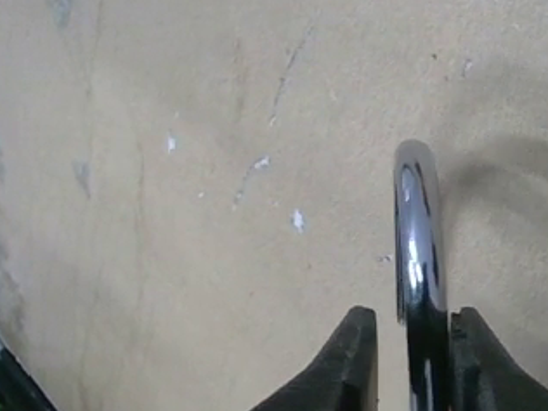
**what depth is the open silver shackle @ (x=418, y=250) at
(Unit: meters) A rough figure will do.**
around 0.14 meters

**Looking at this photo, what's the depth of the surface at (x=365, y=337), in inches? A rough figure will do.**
around 5 inches

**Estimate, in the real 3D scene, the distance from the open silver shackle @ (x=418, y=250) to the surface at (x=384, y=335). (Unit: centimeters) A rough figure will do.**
around 7 centimeters

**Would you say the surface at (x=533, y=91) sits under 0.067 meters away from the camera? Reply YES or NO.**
NO

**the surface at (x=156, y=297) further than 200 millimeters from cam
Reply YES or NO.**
YES

